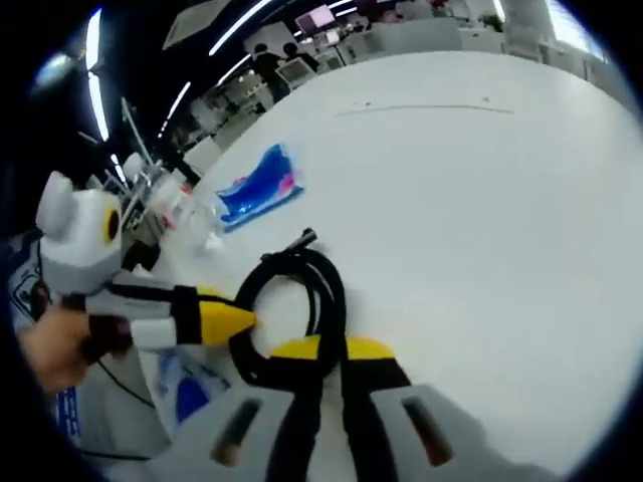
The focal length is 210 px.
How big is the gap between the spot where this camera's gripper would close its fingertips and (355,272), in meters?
0.042

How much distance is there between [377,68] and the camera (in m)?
0.473

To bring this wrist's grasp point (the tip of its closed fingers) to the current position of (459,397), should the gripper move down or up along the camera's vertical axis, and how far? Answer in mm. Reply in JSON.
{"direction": "down", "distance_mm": 27}

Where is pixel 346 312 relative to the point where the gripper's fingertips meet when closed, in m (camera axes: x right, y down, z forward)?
(-0.001, -0.012, 0.001)

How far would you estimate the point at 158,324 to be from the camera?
0.089m

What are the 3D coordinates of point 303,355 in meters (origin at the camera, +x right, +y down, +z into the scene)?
(-0.011, 0.048, 0.080)

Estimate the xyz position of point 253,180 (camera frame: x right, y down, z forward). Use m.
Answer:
(-0.100, -0.083, 0.251)

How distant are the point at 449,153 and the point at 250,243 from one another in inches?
9.13

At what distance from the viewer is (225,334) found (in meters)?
0.129

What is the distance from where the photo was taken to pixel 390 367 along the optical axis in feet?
0.232

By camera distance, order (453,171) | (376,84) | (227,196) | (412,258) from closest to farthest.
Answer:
(412,258)
(453,171)
(227,196)
(376,84)

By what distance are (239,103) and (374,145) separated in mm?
5471

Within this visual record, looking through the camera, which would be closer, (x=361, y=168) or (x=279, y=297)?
(x=279, y=297)

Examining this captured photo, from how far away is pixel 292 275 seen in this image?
173 mm

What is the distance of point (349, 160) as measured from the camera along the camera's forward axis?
230 mm

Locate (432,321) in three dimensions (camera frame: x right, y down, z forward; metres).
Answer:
(0.060, 0.045, 0.107)

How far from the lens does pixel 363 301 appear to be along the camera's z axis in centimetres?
13.5

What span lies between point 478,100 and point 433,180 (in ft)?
0.665

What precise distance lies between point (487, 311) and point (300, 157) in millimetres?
291

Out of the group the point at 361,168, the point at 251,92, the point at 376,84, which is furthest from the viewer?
the point at 251,92

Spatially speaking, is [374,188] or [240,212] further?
[240,212]

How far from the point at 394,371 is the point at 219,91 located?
5887 millimetres

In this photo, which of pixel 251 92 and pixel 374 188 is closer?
pixel 374 188

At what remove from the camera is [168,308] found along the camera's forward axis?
10.4 centimetres

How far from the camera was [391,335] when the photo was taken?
0.374 feet

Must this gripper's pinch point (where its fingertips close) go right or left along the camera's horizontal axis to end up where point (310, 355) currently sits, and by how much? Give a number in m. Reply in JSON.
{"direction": "left", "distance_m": 0.020}

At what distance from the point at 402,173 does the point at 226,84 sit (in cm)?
572.2
